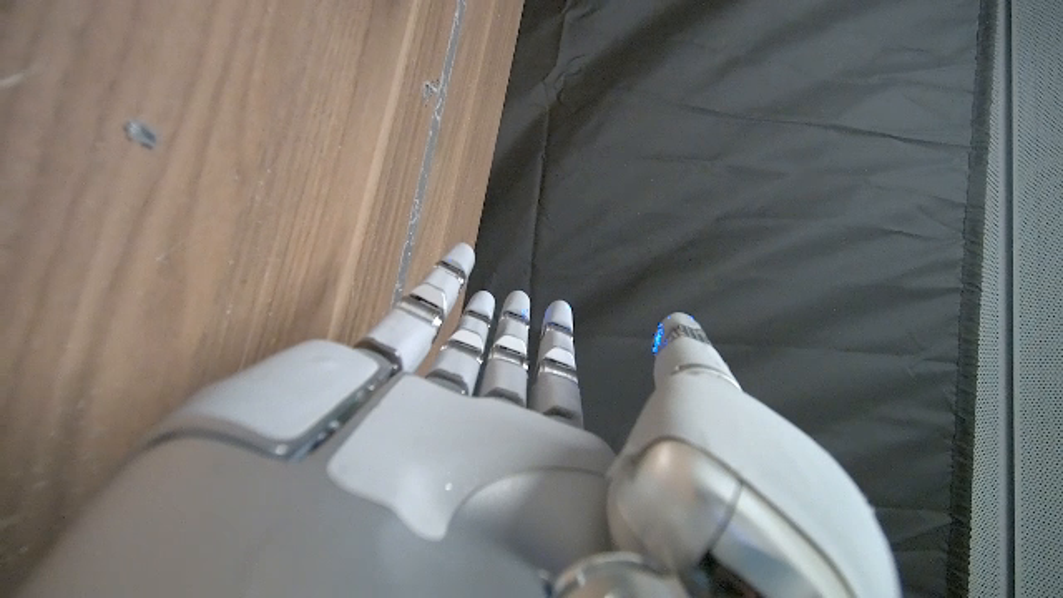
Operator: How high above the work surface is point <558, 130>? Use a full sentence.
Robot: Measured up from the work surface, point <558, 130> is at 97 mm.
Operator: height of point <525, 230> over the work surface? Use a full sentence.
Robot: Point <525, 230> is 71 mm above the work surface.
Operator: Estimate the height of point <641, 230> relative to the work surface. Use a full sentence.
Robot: Point <641, 230> is 260 mm above the work surface.
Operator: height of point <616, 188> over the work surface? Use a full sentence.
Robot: Measured up from the work surface, point <616, 188> is at 208 mm.
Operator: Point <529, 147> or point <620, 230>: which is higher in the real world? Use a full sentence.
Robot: The one that's higher is point <620, 230>.
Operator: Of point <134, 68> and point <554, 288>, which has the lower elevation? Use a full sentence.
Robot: Of point <134, 68> and point <554, 288>, point <134, 68> is lower.
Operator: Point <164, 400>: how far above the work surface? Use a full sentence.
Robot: Relative to the work surface, the height of point <164, 400> is 0 mm.
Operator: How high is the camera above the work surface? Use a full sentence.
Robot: The camera is 118 mm above the work surface.
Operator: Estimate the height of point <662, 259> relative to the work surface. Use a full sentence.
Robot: Relative to the work surface, the height of point <662, 259> is 301 mm.
